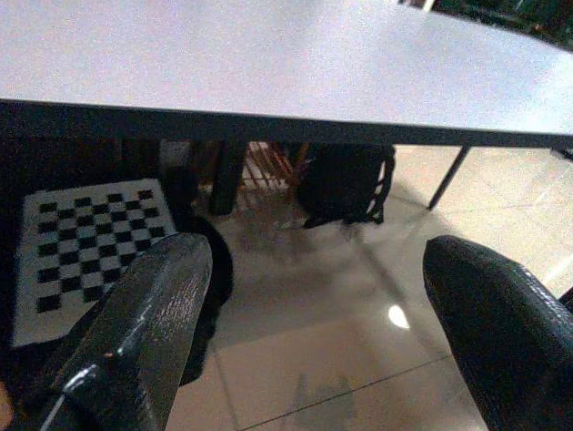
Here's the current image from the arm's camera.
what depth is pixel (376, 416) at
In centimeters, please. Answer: Approx. 81.8 cm
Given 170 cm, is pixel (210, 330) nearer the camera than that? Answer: Yes
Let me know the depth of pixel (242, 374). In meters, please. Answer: Approx. 0.826 m
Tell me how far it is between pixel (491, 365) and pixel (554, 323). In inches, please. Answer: Approx. 0.7 in
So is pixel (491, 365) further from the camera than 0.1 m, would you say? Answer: No
